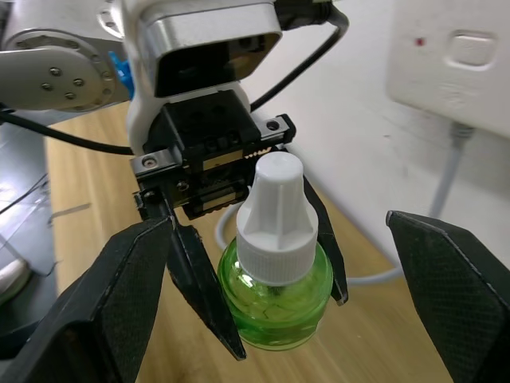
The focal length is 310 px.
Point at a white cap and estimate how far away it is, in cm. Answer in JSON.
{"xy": [276, 219], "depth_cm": 9.2}
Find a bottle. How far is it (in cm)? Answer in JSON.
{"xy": [275, 271], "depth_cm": 9.7}
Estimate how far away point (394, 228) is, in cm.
9.9
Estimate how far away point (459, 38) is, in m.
0.143
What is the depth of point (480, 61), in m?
0.141
